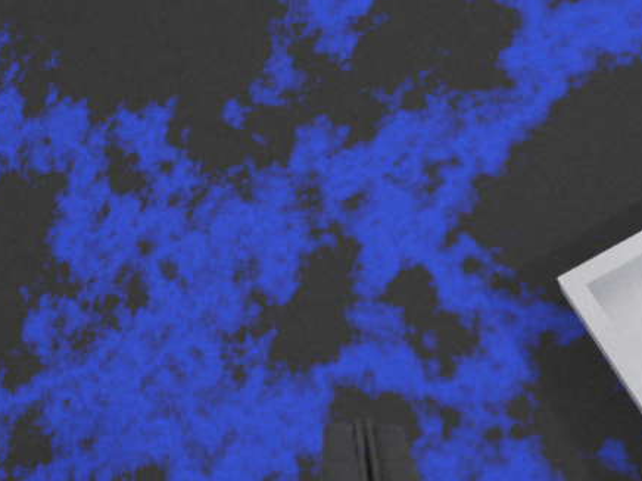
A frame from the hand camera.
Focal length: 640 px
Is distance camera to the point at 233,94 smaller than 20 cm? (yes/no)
No
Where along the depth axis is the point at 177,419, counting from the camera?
Estimated at 29.0 cm.
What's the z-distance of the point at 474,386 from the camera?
That's 24.2 cm.
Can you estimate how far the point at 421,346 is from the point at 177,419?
approx 11.8 cm
